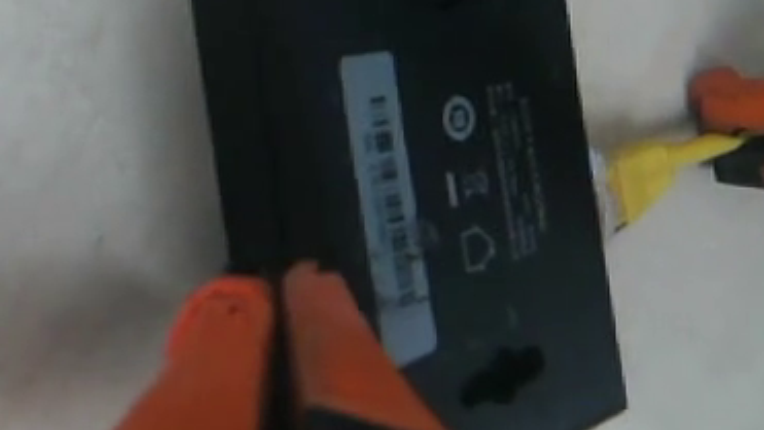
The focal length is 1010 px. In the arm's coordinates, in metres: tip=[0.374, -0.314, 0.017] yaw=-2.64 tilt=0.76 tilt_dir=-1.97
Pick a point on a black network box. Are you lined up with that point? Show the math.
Black network box: pixel (388, 50)
Spot straight below the gripper: (201, 317)
Gap right in the image ~ 0.010 m
Gap up in the image ~ 0.035 m
Image right, in the arm's axes = (cos(yaw), sin(yaw)) = (cos(-2.64), sin(-2.64)) = (-0.877, -0.481)
Image up, in the arm's axes = (-sin(yaw), cos(yaw)) = (0.481, -0.877)
Move = gap right * image right + gap up * image up = 0.010 * (-0.877, -0.481) + 0.035 * (0.481, -0.877) = (0.008, -0.036) m
Target = tip + move = (0.374, -0.314) + (0.008, -0.036) = (0.382, -0.350) m
Length of the move = sqrt(0.008**2 + (-0.036)**2) = 0.037 m
Lined up (within 0.02 m)? 0.037 >= 0.02, so no
